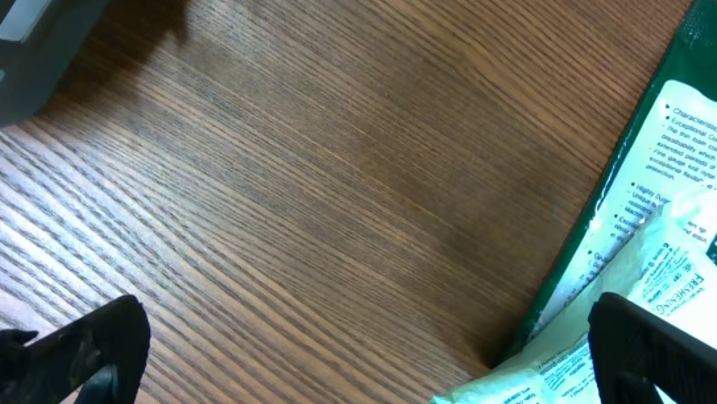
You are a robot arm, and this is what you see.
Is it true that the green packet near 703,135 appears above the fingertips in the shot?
yes
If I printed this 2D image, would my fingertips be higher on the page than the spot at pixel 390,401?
yes
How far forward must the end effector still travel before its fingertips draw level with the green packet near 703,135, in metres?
about 0.092 metres
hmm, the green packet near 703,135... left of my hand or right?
right
